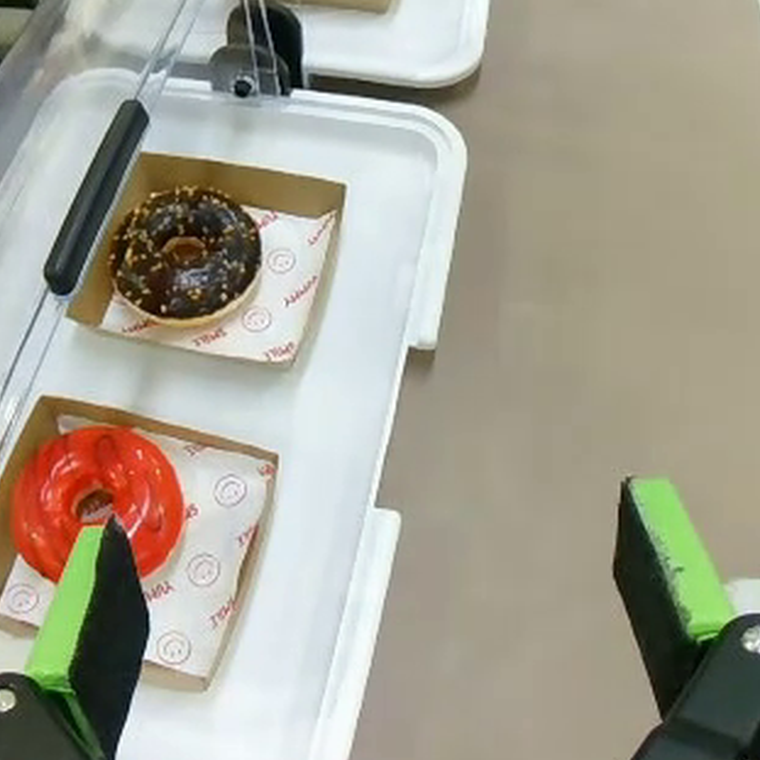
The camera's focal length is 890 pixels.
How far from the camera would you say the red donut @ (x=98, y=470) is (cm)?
It's about 45.2 cm away.

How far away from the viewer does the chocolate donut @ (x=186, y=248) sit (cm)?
Estimated at 53.5 cm.

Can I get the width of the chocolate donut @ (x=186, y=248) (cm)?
About 9.1 cm across.

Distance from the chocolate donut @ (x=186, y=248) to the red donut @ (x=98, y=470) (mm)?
I'd say 150 mm.

